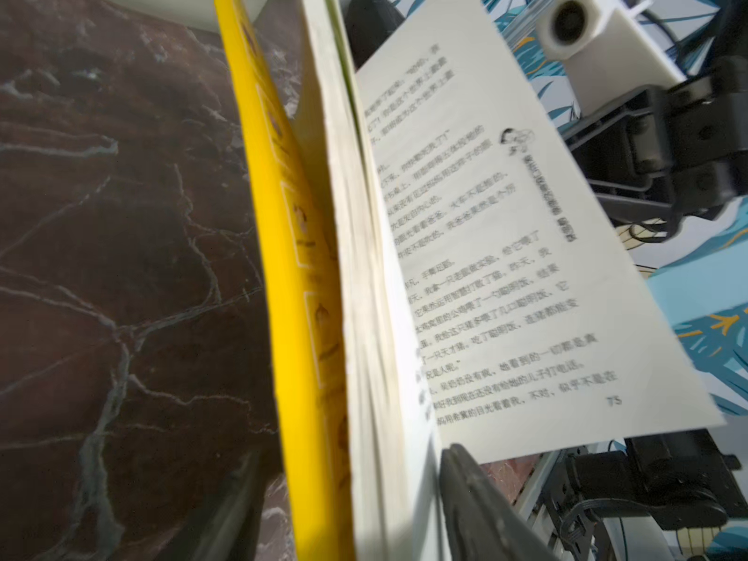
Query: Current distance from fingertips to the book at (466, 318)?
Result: Roughly 9.4 cm.
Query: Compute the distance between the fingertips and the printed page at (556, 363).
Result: Roughly 11.0 cm.
